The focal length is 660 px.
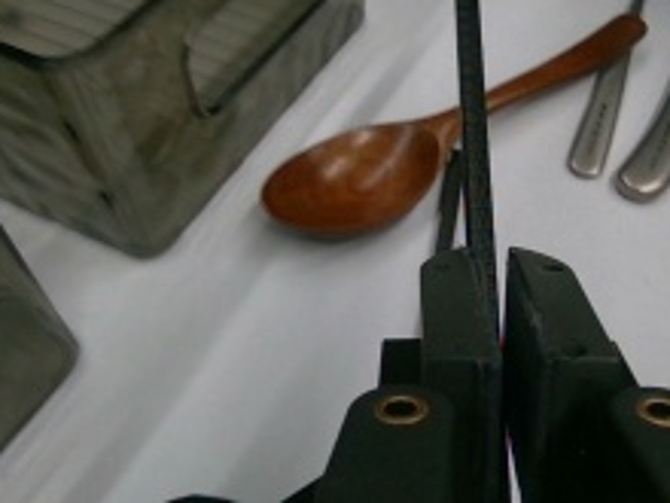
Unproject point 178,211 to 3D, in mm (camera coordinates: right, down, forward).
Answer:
(-48, -12, 218)

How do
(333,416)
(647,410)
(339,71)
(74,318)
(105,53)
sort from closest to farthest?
(647,410)
(105,53)
(333,416)
(74,318)
(339,71)

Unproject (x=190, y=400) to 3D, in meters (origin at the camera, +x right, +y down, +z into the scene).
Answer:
(-0.040, 0.042, 0.194)

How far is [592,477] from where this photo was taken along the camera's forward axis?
0.238 ft

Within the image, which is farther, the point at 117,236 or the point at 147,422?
the point at 117,236

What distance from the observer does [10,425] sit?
186 millimetres

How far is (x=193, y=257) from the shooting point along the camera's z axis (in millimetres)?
223

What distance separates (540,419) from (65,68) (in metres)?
0.134

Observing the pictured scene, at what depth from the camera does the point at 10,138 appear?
0.197 m

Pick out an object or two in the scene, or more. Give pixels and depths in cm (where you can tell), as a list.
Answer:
- metal fork [616,65]: 26.5 cm
- black chopstick [467,80]
- brown wooden spoon [357,178]: 21.9 cm

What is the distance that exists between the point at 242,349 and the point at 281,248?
0.038 m

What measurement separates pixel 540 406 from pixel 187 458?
0.133m

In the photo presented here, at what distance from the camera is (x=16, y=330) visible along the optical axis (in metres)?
0.175

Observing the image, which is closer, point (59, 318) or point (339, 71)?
point (59, 318)

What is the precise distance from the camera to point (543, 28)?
0.288 meters

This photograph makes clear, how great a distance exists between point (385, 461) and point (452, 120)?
189mm

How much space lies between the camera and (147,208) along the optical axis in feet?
0.674

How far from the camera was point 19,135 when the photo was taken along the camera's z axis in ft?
0.630
